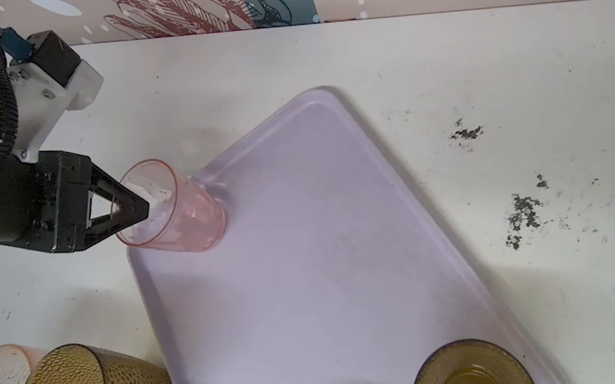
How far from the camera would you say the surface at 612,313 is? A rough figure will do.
274 mm
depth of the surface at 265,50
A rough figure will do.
511 mm
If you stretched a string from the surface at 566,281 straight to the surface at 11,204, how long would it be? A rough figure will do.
399 mm
